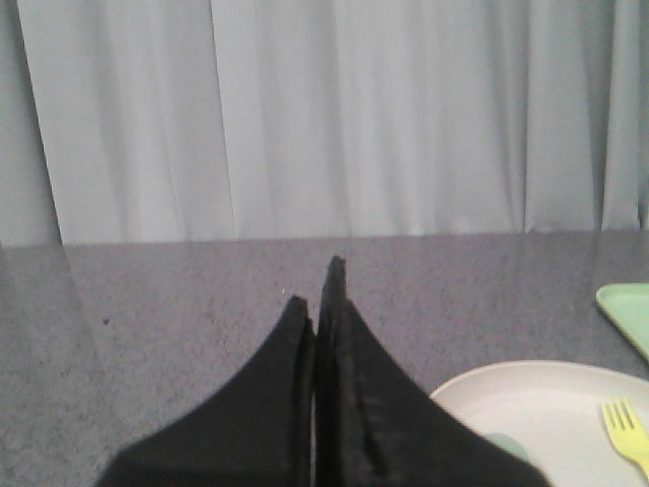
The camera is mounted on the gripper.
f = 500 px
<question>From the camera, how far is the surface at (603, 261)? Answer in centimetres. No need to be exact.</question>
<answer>~64 cm</answer>
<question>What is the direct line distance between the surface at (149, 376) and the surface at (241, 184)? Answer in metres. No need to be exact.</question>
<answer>~0.35 m</answer>
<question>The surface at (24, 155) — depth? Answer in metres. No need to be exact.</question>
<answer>~0.77 m</answer>
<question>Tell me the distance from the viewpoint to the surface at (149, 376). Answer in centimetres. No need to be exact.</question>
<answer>~47 cm</answer>
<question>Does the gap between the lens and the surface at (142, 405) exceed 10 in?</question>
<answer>yep</answer>
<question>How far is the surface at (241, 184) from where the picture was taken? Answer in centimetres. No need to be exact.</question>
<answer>~76 cm</answer>
